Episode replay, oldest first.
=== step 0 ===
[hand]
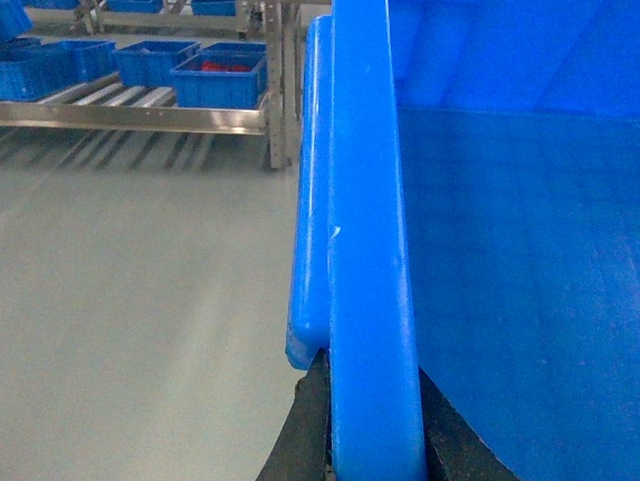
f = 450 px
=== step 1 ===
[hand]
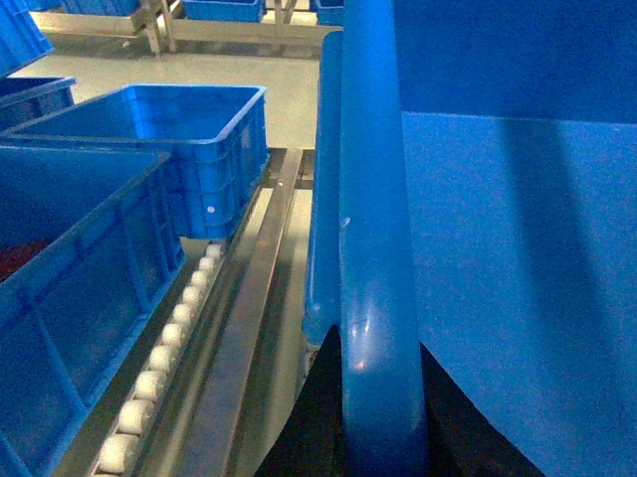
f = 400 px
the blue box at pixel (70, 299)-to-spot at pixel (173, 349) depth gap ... 11.4 centimetres
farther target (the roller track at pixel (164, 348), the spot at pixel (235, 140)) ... The spot at pixel (235, 140)
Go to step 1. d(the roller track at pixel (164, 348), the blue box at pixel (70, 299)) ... 13.7 centimetres
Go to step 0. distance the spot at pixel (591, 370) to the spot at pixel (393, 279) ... 20.4 centimetres
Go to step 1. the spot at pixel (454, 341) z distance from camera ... 23.5 centimetres
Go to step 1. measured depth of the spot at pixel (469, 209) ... 27.8 centimetres
